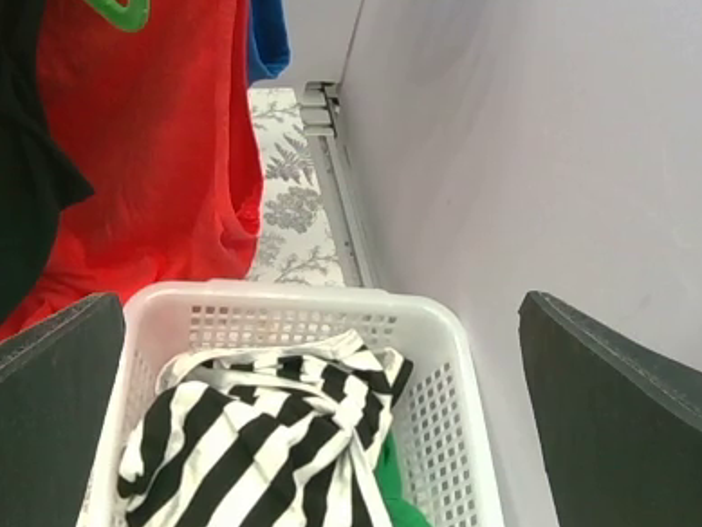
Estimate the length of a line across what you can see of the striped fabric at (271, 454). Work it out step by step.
Actual span ≈ 17.2 cm
Edges: (150, 409), (380, 495)
Apparent span = sqrt((380 - 150)^2 + (495 - 409)^2) = 246 px
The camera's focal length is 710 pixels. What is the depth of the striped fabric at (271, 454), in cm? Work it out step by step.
Distance = focal length * actual span / apparent span = 710 * 17.2 / 246 = 49.6 cm
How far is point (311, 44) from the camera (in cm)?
81.5
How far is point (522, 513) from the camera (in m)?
0.485
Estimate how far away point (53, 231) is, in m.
0.480
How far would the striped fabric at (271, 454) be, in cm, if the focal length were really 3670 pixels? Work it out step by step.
Distance = focal length * actual span / apparent span = 3670 * 17.2 / 246 = 256.6 cm
